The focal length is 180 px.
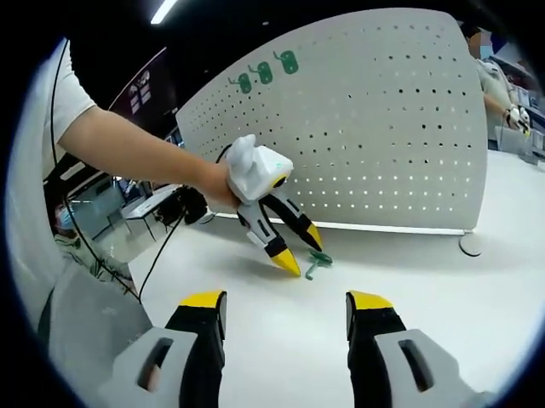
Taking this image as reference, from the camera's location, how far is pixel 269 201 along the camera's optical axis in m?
0.286

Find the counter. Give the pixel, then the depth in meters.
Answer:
(425, 271), 0.180 meters

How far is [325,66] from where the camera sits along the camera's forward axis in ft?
0.652

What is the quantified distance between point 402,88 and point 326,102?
11.9 cm

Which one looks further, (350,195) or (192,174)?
(350,195)

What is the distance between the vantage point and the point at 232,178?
0.747 ft

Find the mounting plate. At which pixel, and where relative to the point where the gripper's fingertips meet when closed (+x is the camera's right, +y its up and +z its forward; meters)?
(375,127), offset (0.121, 0.172, 0.087)

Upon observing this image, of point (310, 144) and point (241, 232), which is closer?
point (310, 144)

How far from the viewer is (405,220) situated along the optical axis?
0.834 ft

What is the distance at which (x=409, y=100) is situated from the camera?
165 millimetres

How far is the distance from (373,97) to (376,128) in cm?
4.7

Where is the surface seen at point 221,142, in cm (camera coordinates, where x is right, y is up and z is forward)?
(-14.6, 16.1, 39.3)

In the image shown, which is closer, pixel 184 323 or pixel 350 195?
pixel 184 323

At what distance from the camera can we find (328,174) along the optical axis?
0.974 feet

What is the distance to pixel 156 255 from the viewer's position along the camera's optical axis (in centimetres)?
44.0

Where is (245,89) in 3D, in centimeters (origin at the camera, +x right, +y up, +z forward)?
(-7.2, 23.1, 28.6)

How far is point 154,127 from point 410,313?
37.62 inches

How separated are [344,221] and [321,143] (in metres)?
0.150

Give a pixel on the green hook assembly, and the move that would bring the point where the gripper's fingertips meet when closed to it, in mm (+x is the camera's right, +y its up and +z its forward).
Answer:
(318,262), offset (44, -27, 141)

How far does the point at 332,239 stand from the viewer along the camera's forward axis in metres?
0.315
